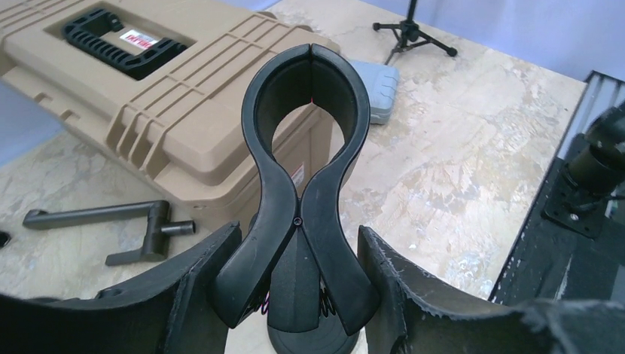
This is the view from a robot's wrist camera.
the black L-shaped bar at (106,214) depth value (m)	0.452
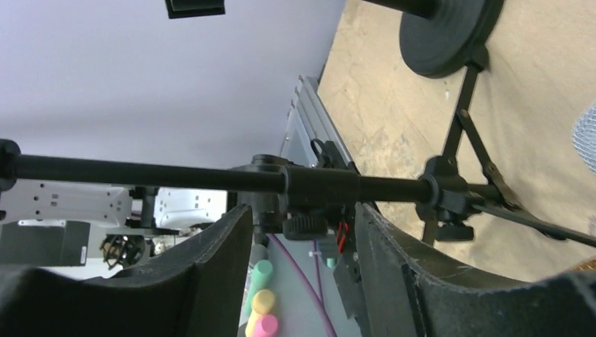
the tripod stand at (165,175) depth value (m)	0.157
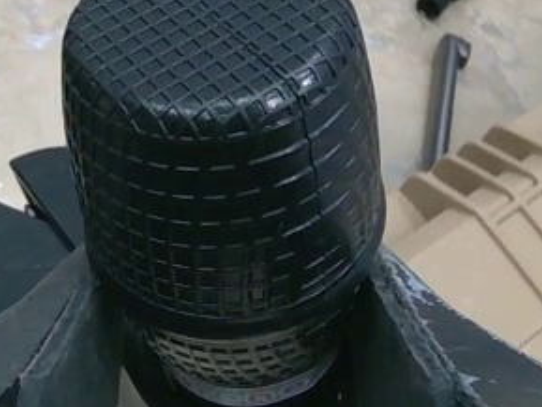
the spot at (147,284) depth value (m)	0.111
